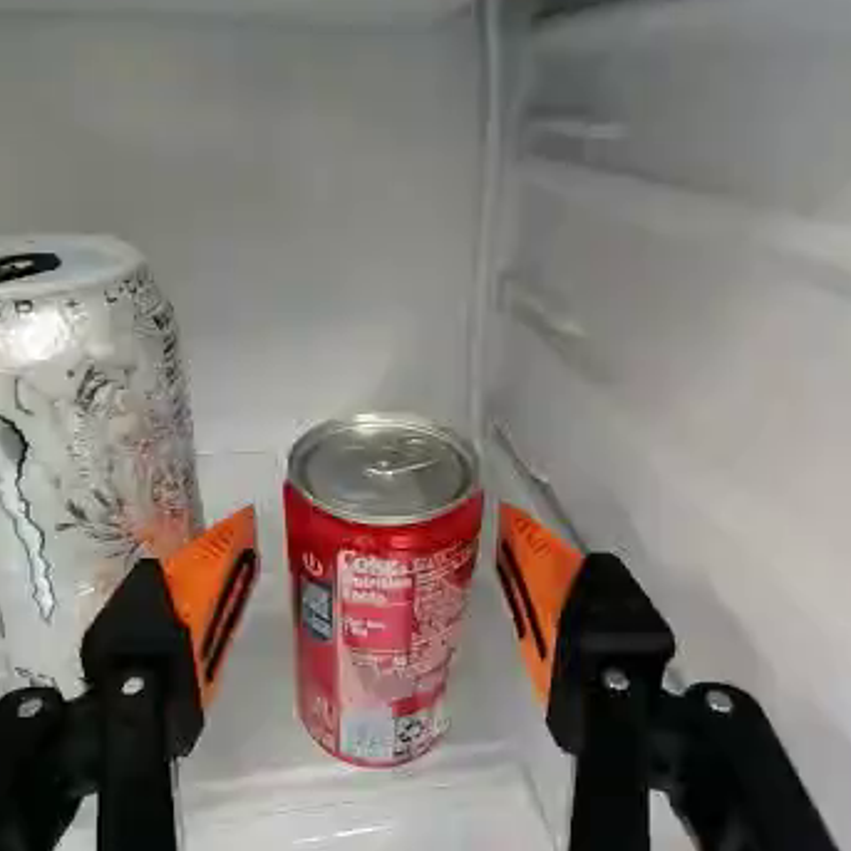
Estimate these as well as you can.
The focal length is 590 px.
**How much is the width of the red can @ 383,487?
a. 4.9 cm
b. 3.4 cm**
a. 4.9 cm

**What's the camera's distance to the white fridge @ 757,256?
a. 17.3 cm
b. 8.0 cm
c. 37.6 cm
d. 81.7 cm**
a. 17.3 cm

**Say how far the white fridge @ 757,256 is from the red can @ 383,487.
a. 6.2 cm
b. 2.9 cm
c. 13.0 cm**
c. 13.0 cm

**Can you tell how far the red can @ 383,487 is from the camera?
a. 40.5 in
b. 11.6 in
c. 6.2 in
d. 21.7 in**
c. 6.2 in

